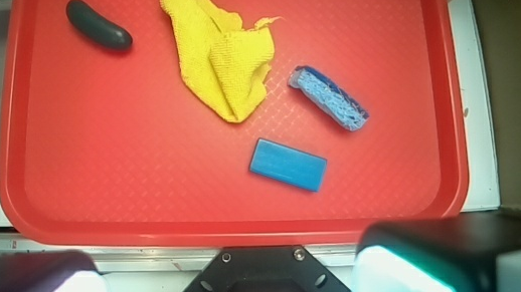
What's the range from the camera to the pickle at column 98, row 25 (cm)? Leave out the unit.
28.0
